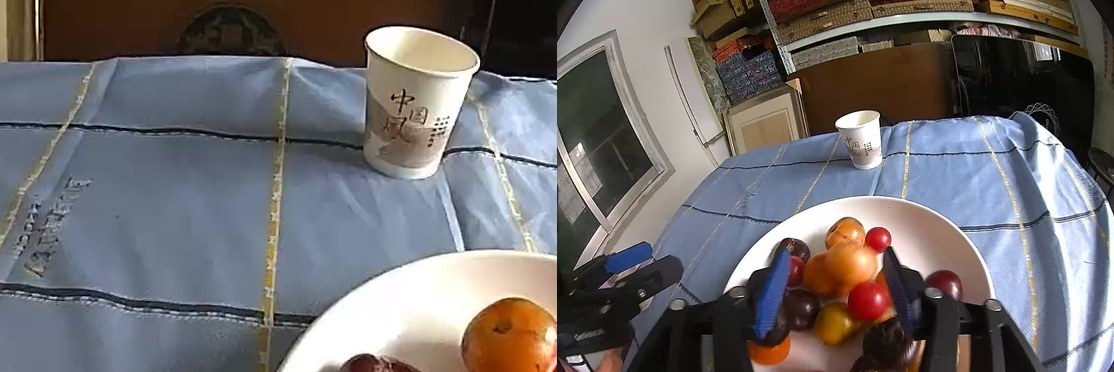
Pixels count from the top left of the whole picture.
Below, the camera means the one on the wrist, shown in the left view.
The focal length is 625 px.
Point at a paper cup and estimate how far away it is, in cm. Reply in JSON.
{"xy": [417, 102], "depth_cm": 36.2}
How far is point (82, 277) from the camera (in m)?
0.317
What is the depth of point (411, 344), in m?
0.277
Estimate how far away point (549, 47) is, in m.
1.086
